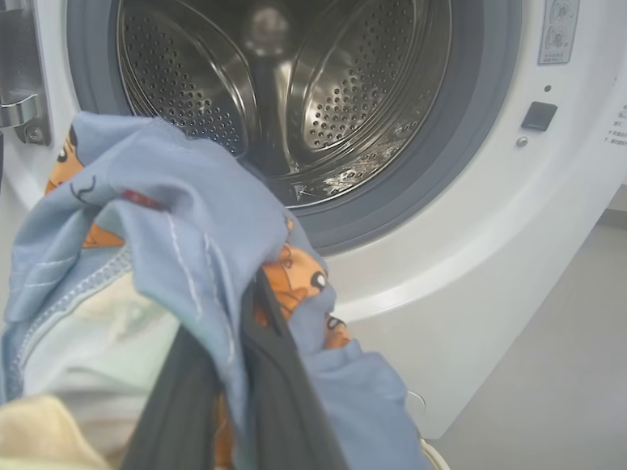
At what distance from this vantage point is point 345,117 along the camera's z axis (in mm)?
688

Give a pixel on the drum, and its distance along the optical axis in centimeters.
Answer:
(285, 43), 60.2 centimeters

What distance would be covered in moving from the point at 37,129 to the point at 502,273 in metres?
0.43

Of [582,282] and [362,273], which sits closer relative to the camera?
[362,273]

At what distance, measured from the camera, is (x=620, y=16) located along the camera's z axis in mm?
305

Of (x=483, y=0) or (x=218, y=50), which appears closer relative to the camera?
(x=483, y=0)

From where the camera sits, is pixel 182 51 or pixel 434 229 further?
pixel 182 51

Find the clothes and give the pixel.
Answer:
[180, 228]

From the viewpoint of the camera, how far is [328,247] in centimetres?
38.9

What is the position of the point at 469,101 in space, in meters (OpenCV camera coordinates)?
(0.121, -0.105, 0.334)

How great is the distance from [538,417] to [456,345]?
35.1 cm

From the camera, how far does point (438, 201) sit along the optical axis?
15.12 inches

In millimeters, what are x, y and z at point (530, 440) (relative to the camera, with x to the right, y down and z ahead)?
(325, 312, 653)

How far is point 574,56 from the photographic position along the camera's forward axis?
327 millimetres

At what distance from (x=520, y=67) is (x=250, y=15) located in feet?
1.31

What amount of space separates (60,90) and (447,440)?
0.66 m

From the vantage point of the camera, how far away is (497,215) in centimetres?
39.1

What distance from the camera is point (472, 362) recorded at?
48.8cm

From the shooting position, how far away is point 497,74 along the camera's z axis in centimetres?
32.4
